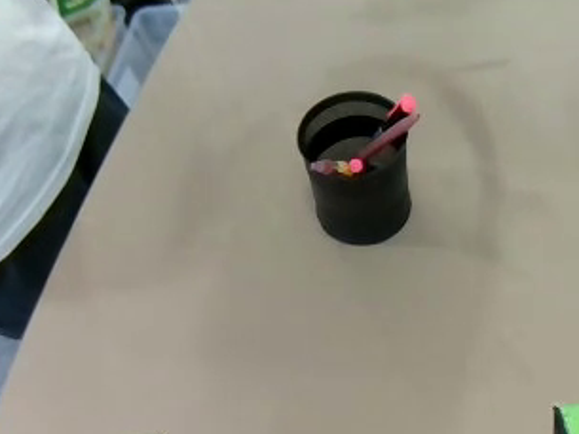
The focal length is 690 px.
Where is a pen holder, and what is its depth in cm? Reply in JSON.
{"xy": [365, 205], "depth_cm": 52.2}
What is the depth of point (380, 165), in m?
0.491
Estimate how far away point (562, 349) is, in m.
0.514
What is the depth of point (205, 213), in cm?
60.7
